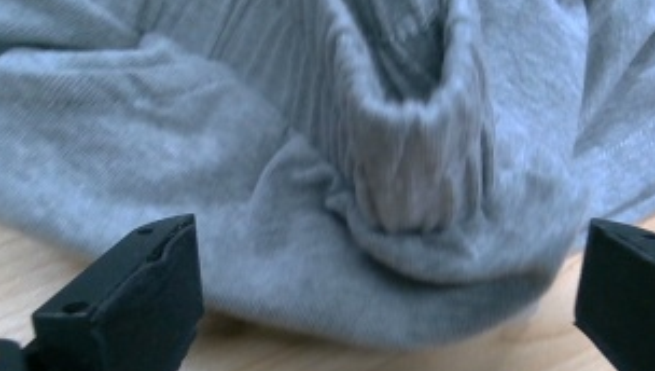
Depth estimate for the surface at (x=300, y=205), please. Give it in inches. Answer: around 4.9 inches
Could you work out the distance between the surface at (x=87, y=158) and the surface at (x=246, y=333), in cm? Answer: around 6.2 centimetres
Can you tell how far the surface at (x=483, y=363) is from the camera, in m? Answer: around 0.131 metres
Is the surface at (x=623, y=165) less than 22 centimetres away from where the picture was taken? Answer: yes
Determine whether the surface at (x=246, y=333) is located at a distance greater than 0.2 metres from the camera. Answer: no
